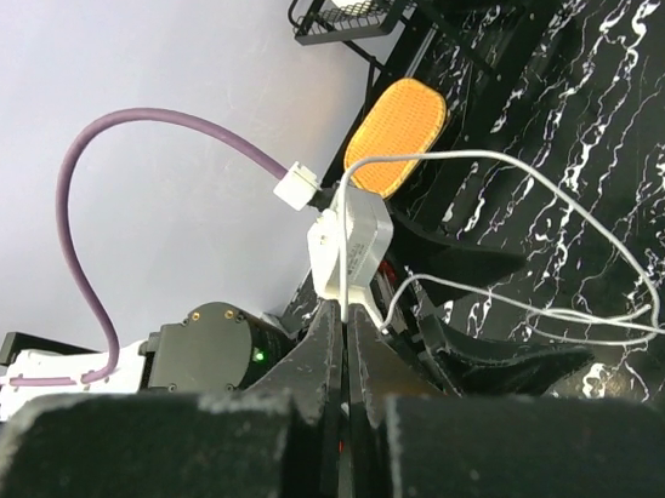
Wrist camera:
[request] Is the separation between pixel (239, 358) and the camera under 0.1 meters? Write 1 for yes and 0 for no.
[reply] 0
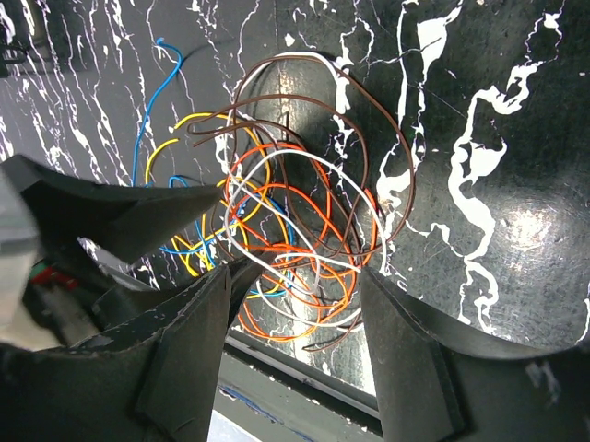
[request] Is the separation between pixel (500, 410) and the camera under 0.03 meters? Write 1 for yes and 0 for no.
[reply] 0
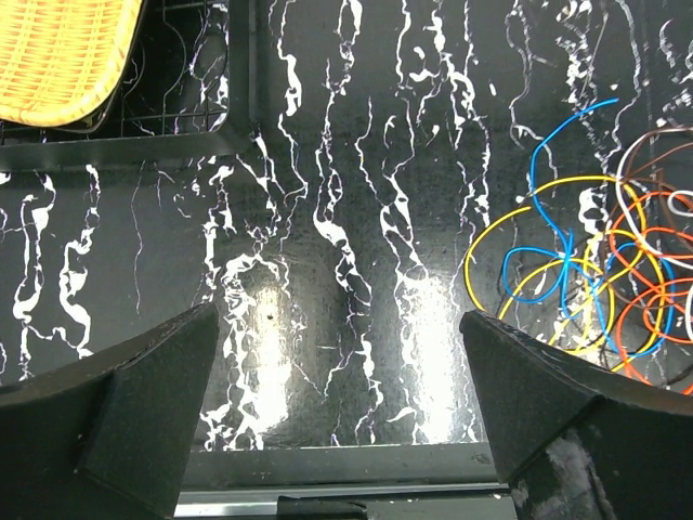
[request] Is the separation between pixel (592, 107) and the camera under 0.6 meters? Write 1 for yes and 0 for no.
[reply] 1
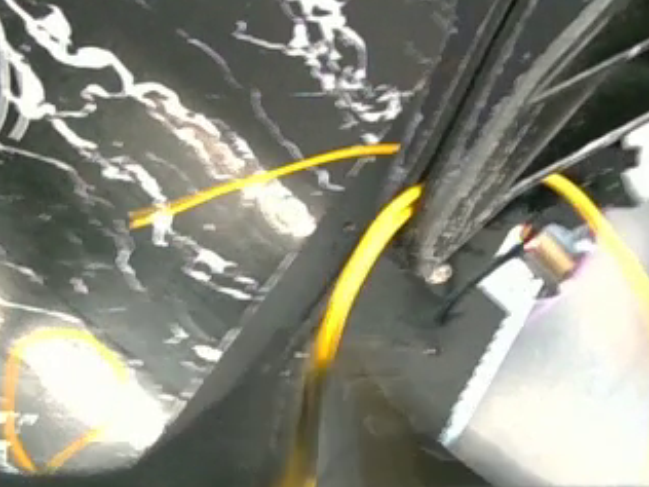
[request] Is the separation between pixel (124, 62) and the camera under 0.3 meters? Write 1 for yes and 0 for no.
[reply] 0
